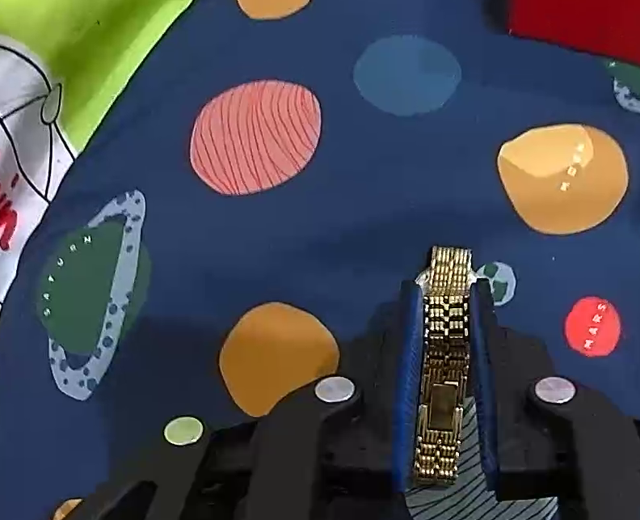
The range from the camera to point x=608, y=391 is 0.131 m.
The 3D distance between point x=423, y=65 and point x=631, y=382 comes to 0.138 m.
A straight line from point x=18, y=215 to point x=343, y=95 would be 0.142 m long.
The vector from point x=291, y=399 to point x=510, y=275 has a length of 0.091 m.
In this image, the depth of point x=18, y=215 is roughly 0.177 m.
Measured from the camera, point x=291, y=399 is 0.085 m away.
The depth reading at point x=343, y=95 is 0.176 m.
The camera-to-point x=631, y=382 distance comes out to 0.130 m.
